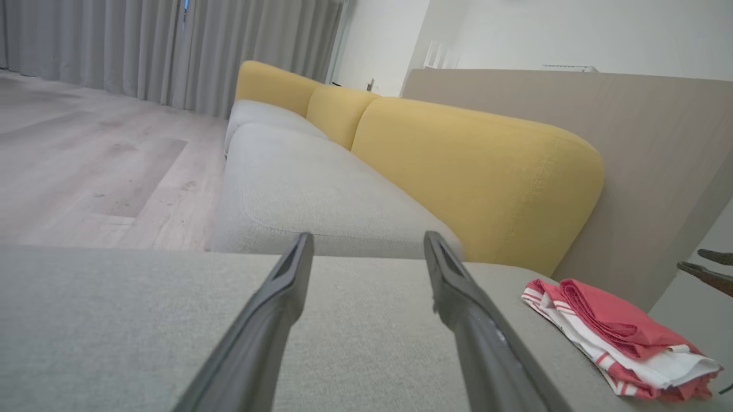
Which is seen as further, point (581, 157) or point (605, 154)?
point (605, 154)

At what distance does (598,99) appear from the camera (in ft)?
2.60

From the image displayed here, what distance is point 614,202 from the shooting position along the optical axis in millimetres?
739

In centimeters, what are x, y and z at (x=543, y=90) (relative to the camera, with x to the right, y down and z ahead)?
(61.4, -43.9, 94.6)

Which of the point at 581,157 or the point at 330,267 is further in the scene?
the point at 581,157

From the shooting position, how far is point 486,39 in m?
1.53

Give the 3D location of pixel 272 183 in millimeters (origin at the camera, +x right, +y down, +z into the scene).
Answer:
(-204, -75, 610)

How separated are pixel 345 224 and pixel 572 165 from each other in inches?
21.84

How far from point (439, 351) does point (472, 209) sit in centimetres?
58.0

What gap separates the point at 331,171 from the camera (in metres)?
0.80

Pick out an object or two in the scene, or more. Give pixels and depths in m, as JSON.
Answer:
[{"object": "yellow backrest", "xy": [457, 172], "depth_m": 0.831}, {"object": "garment", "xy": [607, 320], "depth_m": 0.321}, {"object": "beige panel", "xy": [629, 143], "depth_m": 0.720}]

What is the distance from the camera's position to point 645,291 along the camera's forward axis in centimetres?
68.0

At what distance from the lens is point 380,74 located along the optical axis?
2.05 meters

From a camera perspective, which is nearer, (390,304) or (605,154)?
(390,304)

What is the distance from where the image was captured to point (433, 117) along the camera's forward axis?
1.01m

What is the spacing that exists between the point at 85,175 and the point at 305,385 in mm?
1434

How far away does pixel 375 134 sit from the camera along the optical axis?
53.15 inches

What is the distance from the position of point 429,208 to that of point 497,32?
4.000 ft
